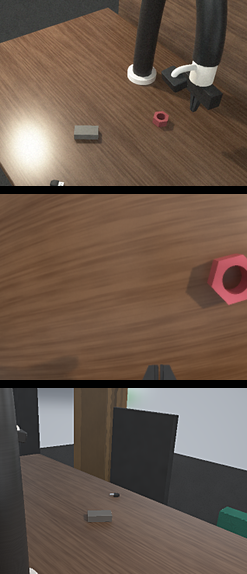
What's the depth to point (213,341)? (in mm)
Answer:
198 mm
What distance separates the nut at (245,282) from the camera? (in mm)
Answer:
171 mm
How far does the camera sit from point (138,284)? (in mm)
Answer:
201 mm
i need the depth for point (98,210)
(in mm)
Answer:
194 mm
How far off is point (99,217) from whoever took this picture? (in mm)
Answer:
195 mm
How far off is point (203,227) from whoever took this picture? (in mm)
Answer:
180 mm
